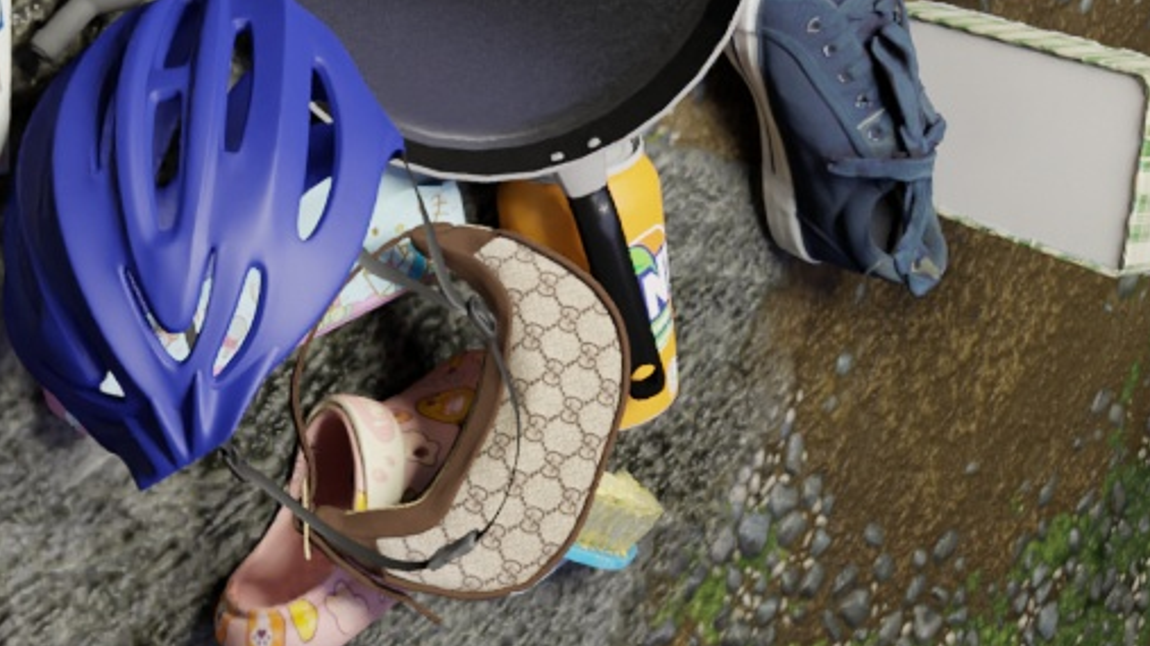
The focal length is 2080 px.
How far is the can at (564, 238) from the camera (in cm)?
102.0
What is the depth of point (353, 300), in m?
0.888
